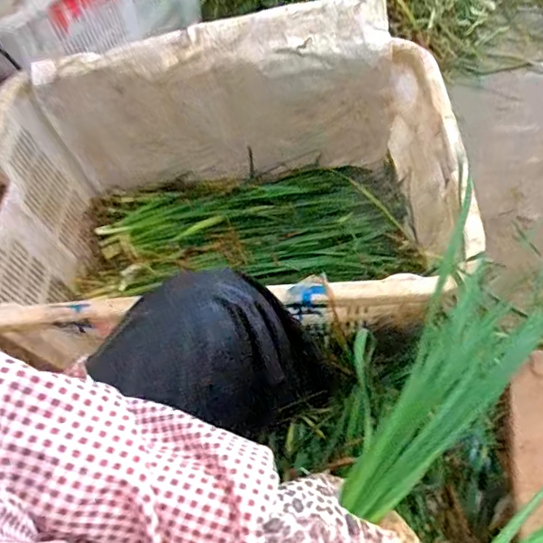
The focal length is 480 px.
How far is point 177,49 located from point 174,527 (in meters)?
0.704

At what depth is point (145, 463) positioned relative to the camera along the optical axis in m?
0.314

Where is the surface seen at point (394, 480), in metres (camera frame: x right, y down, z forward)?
(0.092, 0.156, 0.336)

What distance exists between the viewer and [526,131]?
3.700ft

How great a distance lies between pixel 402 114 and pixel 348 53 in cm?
13.6

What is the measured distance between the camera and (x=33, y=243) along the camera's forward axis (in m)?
0.833

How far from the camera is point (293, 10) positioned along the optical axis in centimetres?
77.6

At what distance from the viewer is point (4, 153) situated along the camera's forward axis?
0.788 m

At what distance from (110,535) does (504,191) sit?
101.6 cm

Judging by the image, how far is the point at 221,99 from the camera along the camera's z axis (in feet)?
2.833

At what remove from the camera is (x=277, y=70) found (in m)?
0.823

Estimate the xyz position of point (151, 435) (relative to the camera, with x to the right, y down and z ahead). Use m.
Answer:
(-0.091, 0.127, 0.366)

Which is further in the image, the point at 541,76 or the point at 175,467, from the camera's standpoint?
the point at 541,76

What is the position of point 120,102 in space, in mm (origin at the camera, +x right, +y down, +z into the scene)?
(-247, -275, 863)

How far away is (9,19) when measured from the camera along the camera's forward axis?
36.08 inches

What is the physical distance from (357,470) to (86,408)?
195mm

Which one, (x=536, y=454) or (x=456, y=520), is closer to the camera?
(x=536, y=454)

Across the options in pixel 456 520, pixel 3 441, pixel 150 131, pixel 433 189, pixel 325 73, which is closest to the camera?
pixel 3 441

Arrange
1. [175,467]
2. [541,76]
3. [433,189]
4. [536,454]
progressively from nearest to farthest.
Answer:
1. [175,467]
2. [536,454]
3. [433,189]
4. [541,76]

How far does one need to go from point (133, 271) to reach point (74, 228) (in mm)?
225

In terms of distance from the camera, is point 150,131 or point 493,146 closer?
point 150,131

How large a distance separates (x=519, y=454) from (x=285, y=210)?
1.951 ft

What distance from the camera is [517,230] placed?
988mm
